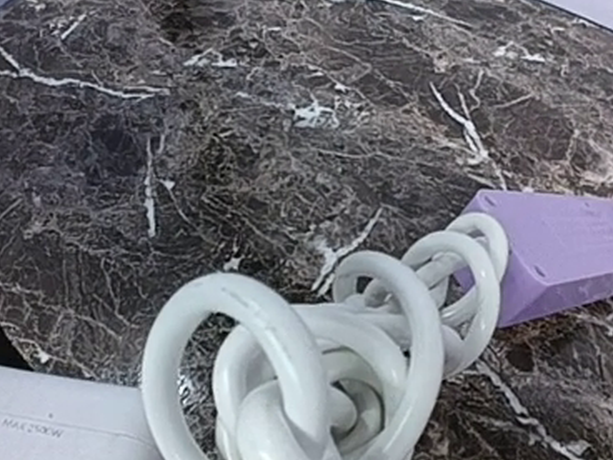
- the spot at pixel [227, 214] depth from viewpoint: 35.8 centimetres.
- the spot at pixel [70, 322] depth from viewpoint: 32.1 centimetres.
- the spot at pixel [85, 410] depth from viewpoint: 11.0 centimetres.
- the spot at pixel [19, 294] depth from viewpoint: 33.4 centimetres.
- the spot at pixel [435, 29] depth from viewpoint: 45.2 centimetres.
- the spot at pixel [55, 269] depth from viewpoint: 34.2 centimetres.
